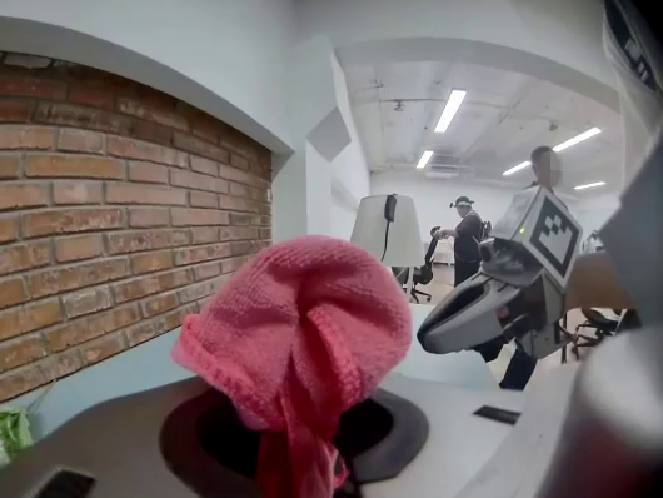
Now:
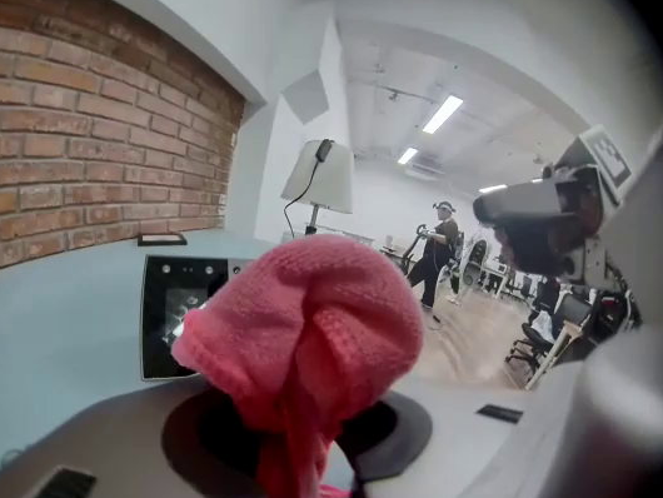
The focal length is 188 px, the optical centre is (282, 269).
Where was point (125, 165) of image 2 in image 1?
[173, 249]
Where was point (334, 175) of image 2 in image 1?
[405, 232]
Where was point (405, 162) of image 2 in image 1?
[424, 165]
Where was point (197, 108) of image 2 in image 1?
[230, 173]
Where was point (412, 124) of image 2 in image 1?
[421, 127]
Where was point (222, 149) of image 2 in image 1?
[260, 207]
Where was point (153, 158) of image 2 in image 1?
[199, 235]
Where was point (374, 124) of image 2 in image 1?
[384, 137]
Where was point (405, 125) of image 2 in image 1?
[415, 130]
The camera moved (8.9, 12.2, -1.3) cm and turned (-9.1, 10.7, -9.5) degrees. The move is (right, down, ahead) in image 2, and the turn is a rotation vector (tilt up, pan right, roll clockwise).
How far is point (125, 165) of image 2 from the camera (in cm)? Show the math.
Same point in image 1: (173, 249)
Lens distortion: too large to triangulate
Depth ≈ 41.6 cm
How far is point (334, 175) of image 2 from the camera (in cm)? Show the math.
Same point in image 1: (405, 232)
Lens distortion: too large to triangulate
Depth ≈ 41.5 cm
